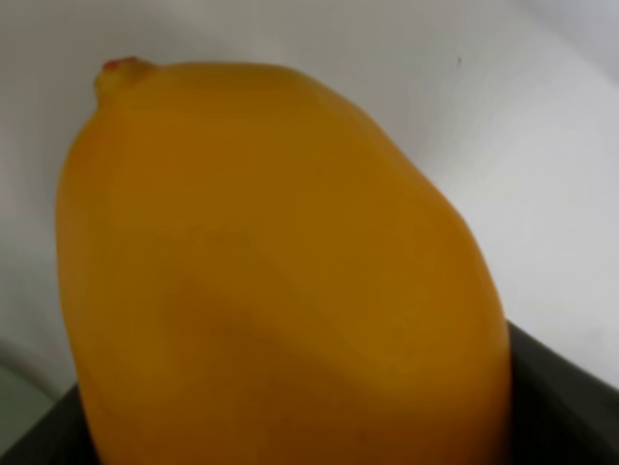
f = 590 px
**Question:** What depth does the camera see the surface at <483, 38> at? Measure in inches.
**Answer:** About 5.0 in from the camera.

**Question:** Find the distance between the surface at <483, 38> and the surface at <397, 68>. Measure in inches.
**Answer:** Straight line: 0.8 in.

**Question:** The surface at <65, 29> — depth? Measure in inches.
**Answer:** Looks like 5.0 in.

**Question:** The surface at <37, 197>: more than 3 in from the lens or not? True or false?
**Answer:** true

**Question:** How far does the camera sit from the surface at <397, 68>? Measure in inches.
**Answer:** Roughly 5.1 in from the viewpoint.

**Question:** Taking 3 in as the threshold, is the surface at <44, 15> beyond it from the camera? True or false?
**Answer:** true

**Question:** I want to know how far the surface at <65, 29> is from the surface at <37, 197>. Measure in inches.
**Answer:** 1.5 in

